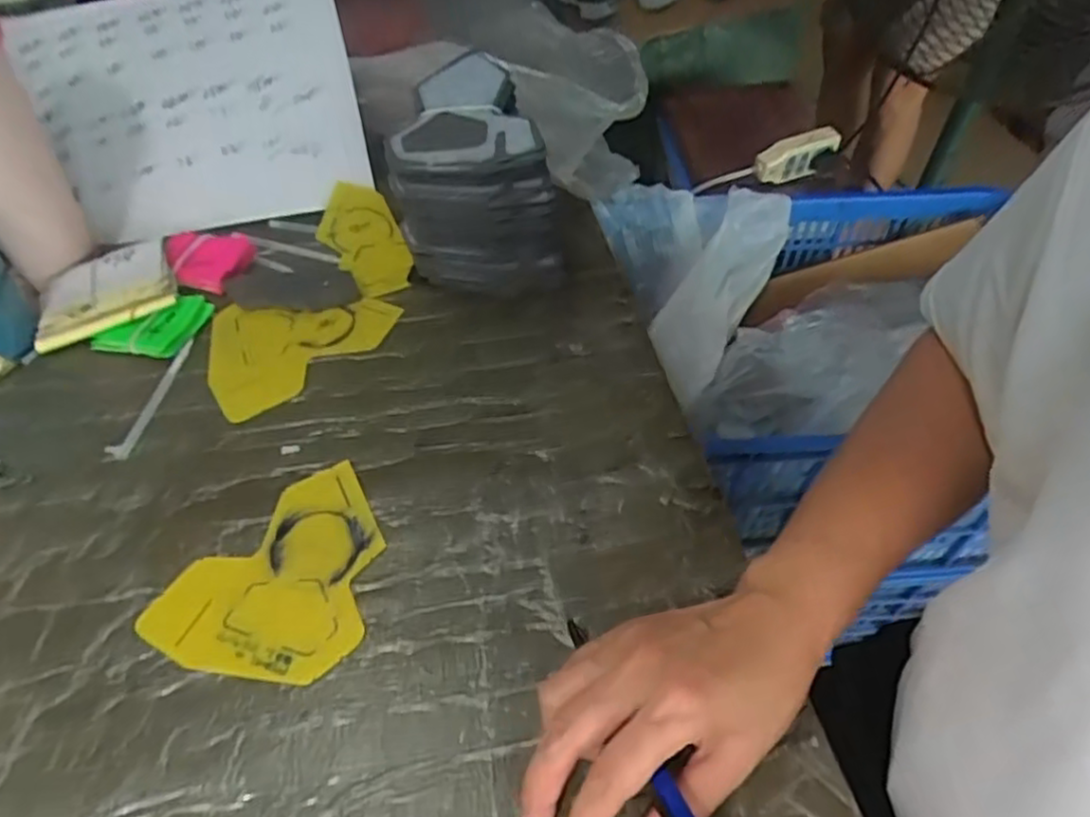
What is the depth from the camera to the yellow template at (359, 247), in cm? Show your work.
Edges: (331, 192), (406, 287)
Actual size across the view ≈ 9.5 cm
Size in pixels = √((406 - 331)² + (287 - 192)²) = 121 px
Focal length ≈ 720 px
Depth = focal length · actual size / size in pixels = 720 · 9.5 / 121 = 56.5 cm
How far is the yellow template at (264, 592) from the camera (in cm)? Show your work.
Edges: (144, 641), (356, 473)
Actual size across the view ≈ 14.4 cm
Size in pixels = √((356 - 144)² + (641 - 473)²) = 270 px
Depth = focal length · actual size / size in pixels = 720 · 14.4 / 270 = 38.4 cm
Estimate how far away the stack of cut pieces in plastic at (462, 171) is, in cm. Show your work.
Edges: (457, 57), (515, 293)
Actual size across the view ≈ 17.6 cm
Size in pixels = √((515 - 457)² + (293 - 57)²) = 243 px
Depth = focal length · actual size / size in pixels = 720 · 17.6 / 243 = 52.1 cm
